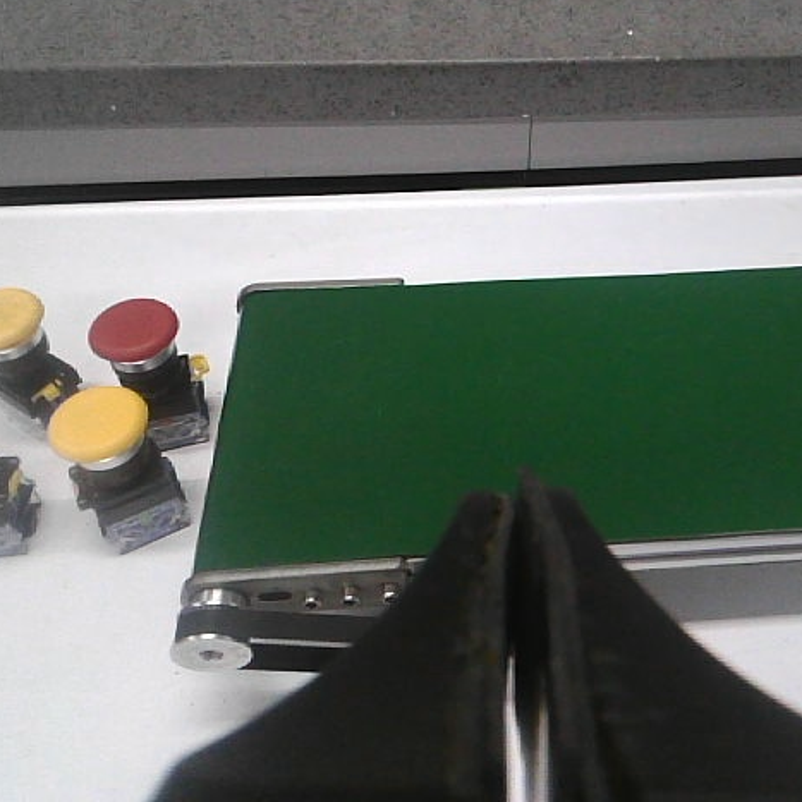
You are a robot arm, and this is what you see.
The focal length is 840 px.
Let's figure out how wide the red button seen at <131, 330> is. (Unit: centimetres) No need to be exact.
about 4 cm
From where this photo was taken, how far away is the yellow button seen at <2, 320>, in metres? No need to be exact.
about 0.38 m
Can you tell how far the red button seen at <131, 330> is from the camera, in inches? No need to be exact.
about 15 in
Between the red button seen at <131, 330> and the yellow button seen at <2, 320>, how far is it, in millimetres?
about 59 mm
